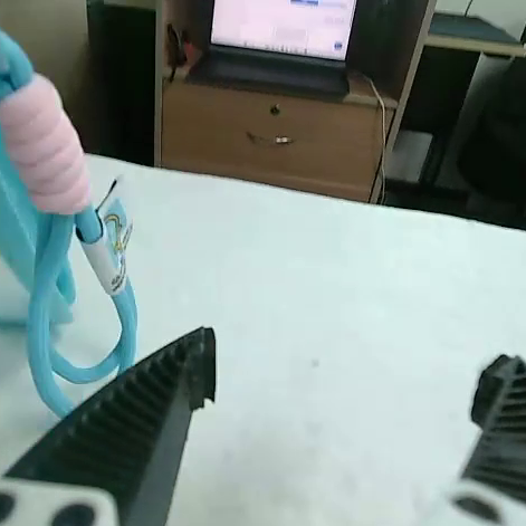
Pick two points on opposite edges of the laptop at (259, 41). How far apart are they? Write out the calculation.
Actual size ~ 34.1 cm
Opposite edges: (211, 37), (346, 49)
Size in pixels = sqrt((346 - 211)**2 + (49 - 37)**2) = 136 px
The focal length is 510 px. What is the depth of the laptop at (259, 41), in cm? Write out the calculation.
Distance from the camera = focal length * actual size / size in pixels = 510 * 34.1 / 136 = 127.9 cm
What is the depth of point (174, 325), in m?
0.249
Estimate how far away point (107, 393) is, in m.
0.103
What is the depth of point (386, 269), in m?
0.304
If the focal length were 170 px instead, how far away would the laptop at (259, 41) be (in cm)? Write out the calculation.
Distance from the camera = focal length * actual size / size in pixels = 170 * 34.1 / 136 = 42.6 cm
